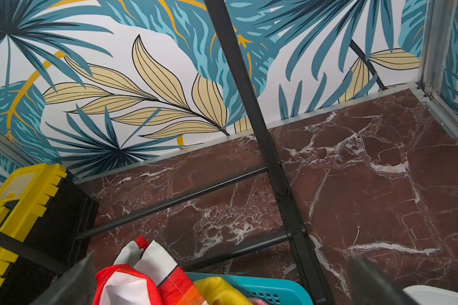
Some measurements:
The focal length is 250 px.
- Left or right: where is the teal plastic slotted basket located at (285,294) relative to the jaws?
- right
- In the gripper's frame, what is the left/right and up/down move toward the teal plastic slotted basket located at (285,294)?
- right: 3.5 in; down: 10.5 in
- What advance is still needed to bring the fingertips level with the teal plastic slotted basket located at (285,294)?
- 6.2 in
